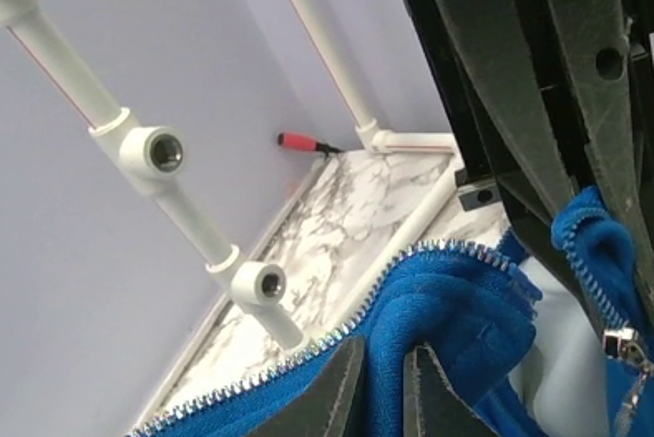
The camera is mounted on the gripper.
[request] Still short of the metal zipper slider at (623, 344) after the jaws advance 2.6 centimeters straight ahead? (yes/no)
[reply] No.
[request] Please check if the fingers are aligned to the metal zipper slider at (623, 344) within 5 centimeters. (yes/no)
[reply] No.
